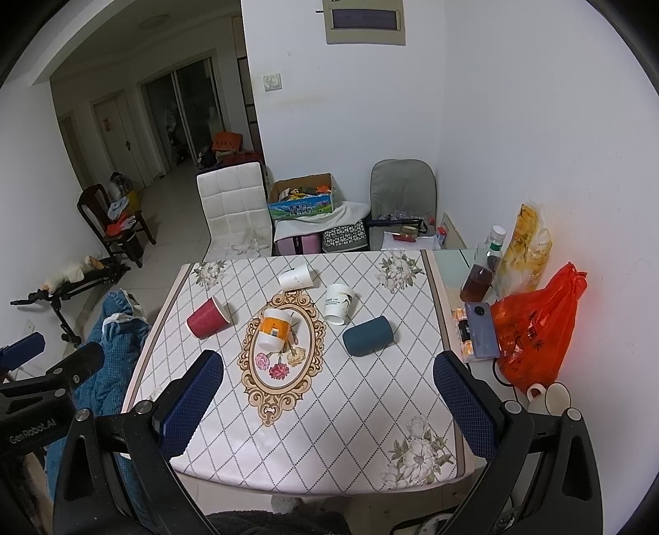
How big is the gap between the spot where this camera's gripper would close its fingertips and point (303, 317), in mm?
539

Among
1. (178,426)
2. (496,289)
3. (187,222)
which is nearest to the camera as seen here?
(178,426)

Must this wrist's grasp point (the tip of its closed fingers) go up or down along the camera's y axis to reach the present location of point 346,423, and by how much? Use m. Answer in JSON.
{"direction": "down", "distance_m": 0.263}

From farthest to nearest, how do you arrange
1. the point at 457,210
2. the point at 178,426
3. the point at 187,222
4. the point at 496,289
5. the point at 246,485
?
the point at 187,222 > the point at 457,210 > the point at 496,289 > the point at 246,485 > the point at 178,426

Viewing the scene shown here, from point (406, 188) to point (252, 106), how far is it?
3292mm

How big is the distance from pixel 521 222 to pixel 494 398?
64.1cm

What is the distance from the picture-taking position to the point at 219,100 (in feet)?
10.03

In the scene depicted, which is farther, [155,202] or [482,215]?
[155,202]

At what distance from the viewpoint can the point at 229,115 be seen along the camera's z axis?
126.04 inches

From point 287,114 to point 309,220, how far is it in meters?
0.60

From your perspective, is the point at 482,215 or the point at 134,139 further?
the point at 134,139

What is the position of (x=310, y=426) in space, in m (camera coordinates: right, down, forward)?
(-0.036, 0.306, 0.465)

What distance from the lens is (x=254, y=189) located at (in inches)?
51.01

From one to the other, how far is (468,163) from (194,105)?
4.51 meters

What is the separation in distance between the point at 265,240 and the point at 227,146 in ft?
10.16

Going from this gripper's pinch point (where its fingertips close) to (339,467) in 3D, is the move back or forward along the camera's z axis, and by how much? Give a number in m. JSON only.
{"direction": "forward", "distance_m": 0.269}

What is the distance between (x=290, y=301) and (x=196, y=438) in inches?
17.74

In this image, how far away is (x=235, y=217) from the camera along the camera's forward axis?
1375 mm

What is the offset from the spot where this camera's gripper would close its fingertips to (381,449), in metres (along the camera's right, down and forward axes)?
(0.108, 0.305, 0.287)

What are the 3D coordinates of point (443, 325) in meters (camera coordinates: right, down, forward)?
(0.305, 0.119, 0.604)

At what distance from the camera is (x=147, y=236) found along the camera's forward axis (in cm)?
233.6

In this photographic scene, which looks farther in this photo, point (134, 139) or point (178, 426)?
point (134, 139)

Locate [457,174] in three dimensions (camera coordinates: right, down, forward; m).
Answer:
(0.625, -0.506, 1.015)

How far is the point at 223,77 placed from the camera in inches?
106.17

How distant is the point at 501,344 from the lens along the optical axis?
1.613 ft

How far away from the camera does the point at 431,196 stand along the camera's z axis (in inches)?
51.87

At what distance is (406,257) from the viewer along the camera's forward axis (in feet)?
2.61
